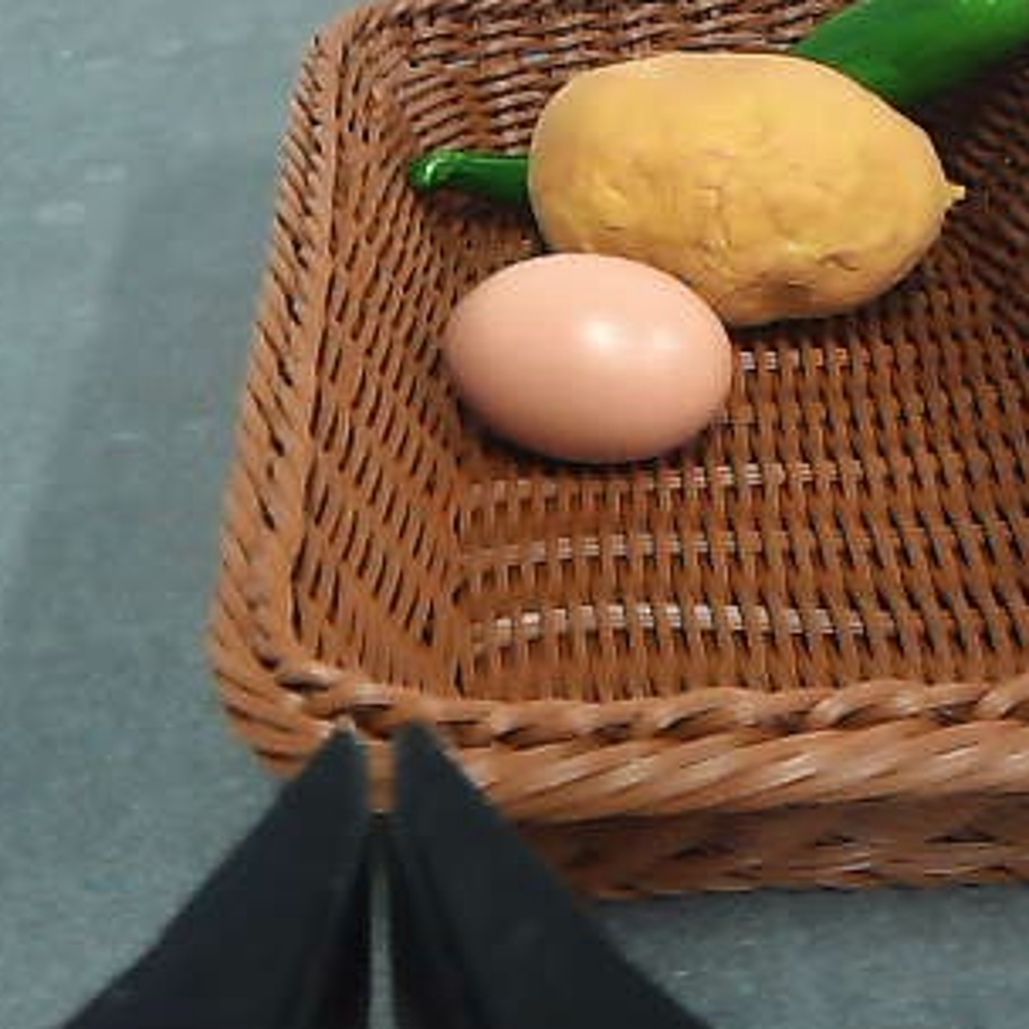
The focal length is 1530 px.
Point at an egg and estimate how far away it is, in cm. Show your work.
Position in the image: (590, 353)
Edges: (445, 358), (732, 358)
Apparent size = 732 - 445 = 287 px
True size: about 5.8 cm
Distance = focal length * true size / apparent size = 1530 * 5.8 / 287 = 30.9 cm
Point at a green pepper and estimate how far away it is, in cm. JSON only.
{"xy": [922, 15], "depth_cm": 37.5}
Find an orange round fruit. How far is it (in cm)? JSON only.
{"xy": [742, 181], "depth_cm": 32.8}
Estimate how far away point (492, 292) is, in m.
0.320
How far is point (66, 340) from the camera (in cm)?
41.4
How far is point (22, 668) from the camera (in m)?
0.307
